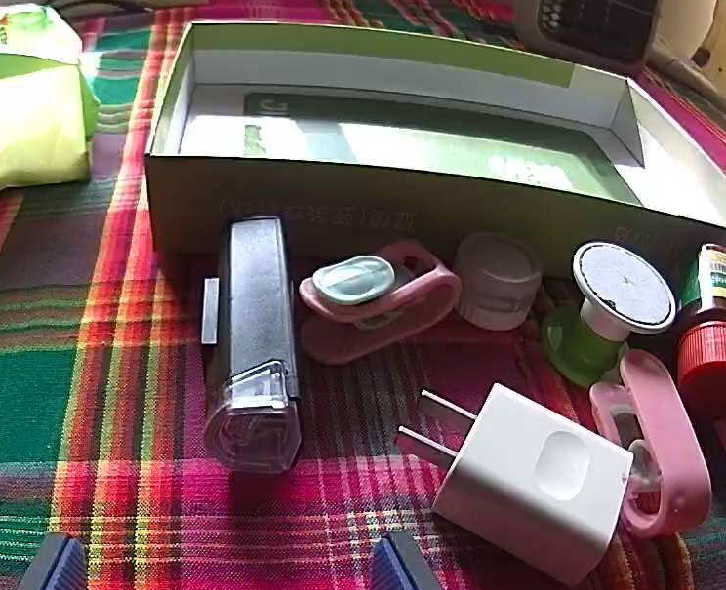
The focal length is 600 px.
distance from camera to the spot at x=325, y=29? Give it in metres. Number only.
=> 0.279
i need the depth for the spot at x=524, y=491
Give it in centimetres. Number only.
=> 11.9
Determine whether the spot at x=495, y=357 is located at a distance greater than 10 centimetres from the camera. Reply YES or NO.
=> YES
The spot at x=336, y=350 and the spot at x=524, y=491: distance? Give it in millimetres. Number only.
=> 66
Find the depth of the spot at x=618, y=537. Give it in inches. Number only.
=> 5.3
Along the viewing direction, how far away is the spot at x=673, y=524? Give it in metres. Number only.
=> 0.126
